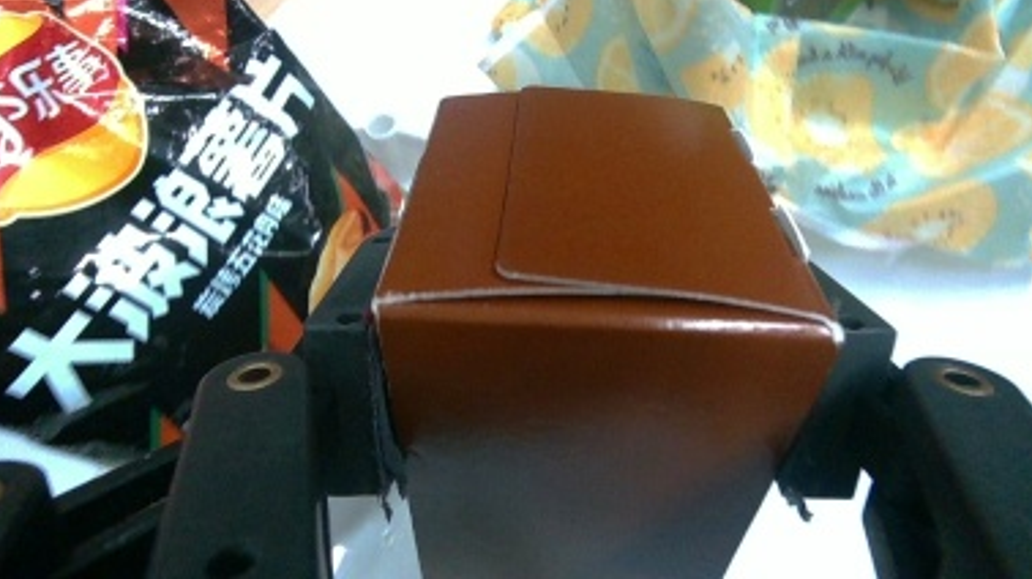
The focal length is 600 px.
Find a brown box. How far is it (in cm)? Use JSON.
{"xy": [610, 331], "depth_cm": 6.6}
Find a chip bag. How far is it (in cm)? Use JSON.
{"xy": [159, 195], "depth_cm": 15.6}
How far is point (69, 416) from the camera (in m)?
0.143
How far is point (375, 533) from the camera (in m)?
0.228
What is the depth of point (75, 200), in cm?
14.3
